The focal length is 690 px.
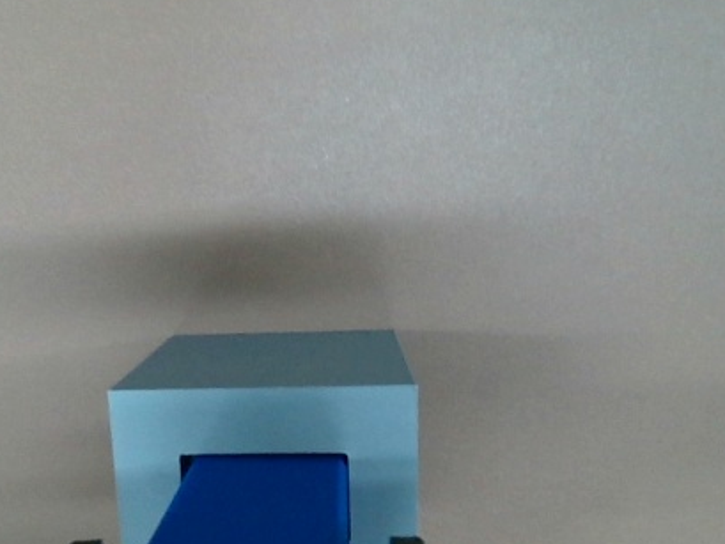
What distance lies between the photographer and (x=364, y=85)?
262 mm

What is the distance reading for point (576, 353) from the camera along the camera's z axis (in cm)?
27.8

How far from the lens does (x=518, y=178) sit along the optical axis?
0.27 meters

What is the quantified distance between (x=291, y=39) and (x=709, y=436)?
8.95 inches

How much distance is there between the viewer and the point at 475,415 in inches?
10.98

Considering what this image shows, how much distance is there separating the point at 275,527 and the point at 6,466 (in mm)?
181

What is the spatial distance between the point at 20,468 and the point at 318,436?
0.516ft

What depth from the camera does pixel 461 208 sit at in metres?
0.27

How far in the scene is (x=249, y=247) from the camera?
267 mm

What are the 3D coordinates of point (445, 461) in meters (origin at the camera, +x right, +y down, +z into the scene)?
(0.034, 0.078, 0.281)

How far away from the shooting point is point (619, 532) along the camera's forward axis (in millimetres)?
288

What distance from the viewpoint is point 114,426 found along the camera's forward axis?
7.69 inches

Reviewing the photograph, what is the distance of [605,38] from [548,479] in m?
0.17

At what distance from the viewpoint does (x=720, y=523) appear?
28.9 cm

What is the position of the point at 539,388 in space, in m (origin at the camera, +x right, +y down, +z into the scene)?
(0.070, 0.047, 0.279)

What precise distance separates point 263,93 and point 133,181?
6.1 centimetres

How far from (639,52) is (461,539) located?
0.20 m

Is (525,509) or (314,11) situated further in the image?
(525,509)

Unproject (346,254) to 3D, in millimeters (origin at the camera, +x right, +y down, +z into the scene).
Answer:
(-7, -7, 269)

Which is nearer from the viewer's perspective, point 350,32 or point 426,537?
point 350,32
